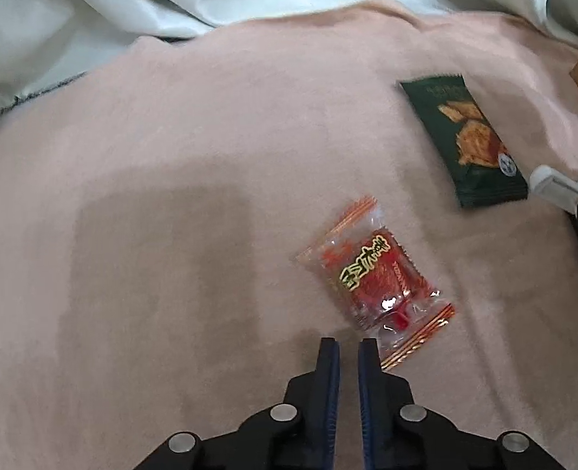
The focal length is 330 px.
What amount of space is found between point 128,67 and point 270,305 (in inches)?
9.60

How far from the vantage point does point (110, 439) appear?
124mm

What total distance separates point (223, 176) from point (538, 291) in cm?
18.0

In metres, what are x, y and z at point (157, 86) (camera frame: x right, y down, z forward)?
(-0.104, -0.113, 0.223)

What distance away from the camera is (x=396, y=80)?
204 millimetres

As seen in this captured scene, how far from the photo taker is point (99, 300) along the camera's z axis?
6.12 inches

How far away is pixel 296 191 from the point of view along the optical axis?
0.171 metres

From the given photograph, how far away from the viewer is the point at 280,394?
130 millimetres

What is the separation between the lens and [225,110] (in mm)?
203

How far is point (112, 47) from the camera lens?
0.818 ft

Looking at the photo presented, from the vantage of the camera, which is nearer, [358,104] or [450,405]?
[450,405]

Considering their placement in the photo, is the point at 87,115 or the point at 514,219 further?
the point at 87,115

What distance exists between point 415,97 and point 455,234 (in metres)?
0.096

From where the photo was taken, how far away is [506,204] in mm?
156

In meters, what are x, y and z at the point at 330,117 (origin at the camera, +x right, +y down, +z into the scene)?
(0.023, -0.071, 0.192)

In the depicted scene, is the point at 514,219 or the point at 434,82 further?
the point at 434,82

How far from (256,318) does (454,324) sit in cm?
9.0

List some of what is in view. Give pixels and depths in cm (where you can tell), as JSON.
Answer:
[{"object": "pink cloth", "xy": [153, 261], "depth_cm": 16.2}, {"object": "red candy packet", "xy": [375, 278]}]
